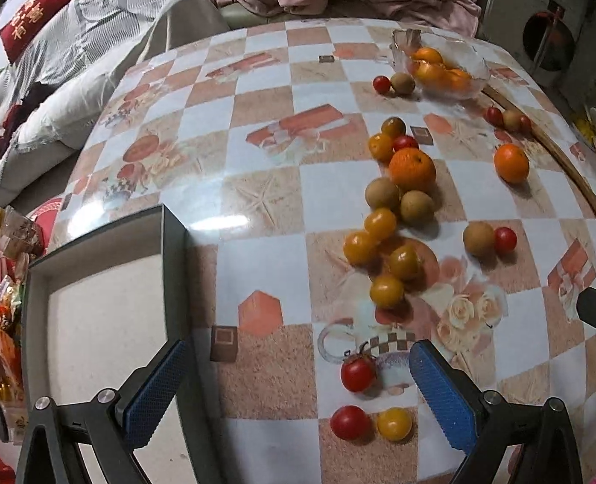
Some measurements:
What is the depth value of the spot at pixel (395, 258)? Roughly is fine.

The depth is 6 inches.

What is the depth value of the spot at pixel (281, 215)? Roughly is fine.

The depth is 8 inches.

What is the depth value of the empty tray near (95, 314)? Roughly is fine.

The depth is 7 inches.

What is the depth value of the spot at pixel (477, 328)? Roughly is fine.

The depth is 6 inches.

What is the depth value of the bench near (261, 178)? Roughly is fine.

The depth is 8 inches.

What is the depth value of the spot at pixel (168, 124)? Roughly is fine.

The depth is 10 inches.

